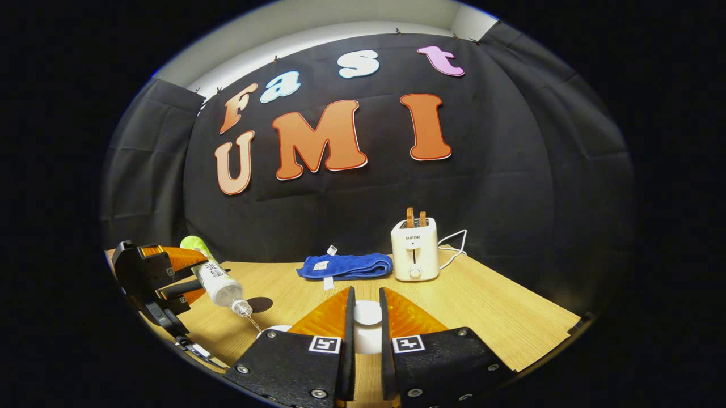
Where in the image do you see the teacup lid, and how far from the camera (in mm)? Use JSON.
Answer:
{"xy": [367, 313], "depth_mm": 108}

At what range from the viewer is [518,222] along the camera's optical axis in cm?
48.3

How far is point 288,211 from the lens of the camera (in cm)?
63.6

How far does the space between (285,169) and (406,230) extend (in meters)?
0.497

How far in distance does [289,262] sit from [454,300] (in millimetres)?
616

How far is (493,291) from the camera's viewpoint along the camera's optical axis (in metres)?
0.259

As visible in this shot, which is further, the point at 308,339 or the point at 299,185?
the point at 299,185

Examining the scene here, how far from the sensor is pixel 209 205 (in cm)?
68.4

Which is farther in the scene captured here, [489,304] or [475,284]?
[475,284]

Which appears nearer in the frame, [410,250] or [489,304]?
[489,304]

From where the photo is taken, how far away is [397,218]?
1.980 ft

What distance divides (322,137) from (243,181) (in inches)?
15.87

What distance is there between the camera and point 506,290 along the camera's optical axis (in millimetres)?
241

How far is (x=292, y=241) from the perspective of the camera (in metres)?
0.652

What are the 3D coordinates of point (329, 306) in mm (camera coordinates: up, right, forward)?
(-79, -25, 110)

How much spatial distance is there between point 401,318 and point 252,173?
0.775m

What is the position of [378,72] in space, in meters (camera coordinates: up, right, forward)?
(0.635, 0.056, 0.541)

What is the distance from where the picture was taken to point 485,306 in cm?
22.7
